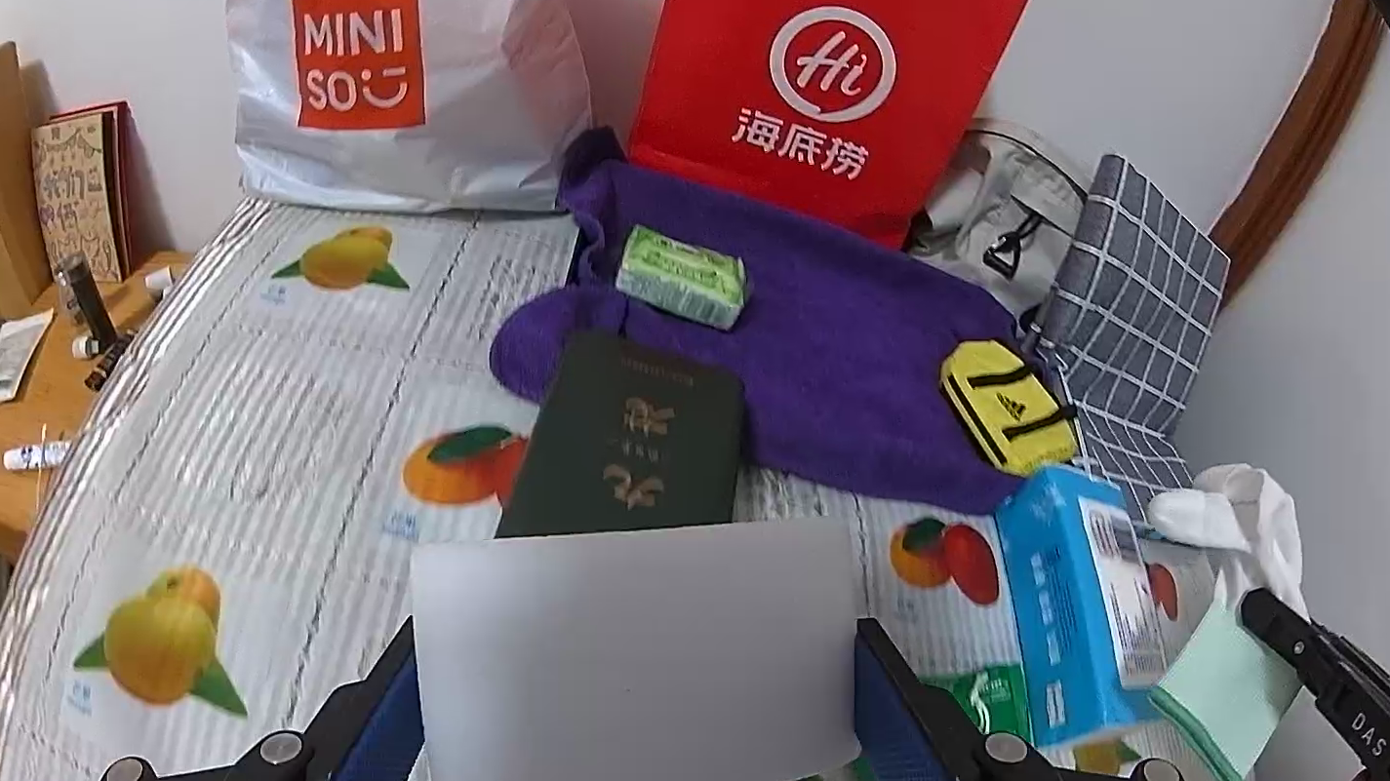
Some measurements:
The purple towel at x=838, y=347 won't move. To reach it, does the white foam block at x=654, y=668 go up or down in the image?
up
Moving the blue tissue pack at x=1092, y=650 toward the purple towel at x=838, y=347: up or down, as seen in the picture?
up
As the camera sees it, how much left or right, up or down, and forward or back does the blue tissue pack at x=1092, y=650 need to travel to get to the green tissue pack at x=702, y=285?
left: 0.191 m, up: 0.197 m, forward: 0.105 m
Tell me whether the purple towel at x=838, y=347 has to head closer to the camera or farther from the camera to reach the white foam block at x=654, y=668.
closer
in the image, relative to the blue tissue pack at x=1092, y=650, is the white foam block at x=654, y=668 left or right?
left
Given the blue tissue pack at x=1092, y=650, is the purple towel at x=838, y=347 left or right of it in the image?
left
